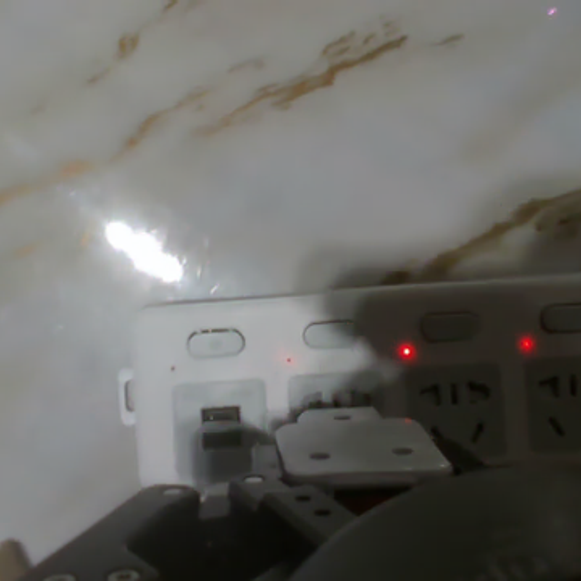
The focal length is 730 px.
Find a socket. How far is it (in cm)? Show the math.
Location: (575, 384)
Endpoints: (572, 358), (578, 451)
Apparent size = √((578 − 572)² + (451 − 358)²) = 93 px
Actual size ≈ 3.4 cm
Distance = focal length × actual size ÷ apparent size = 730 × 3.4 ÷ 93 = 26.7 cm
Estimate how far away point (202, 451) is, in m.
0.262
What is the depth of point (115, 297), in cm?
29.1
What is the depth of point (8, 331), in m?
0.292
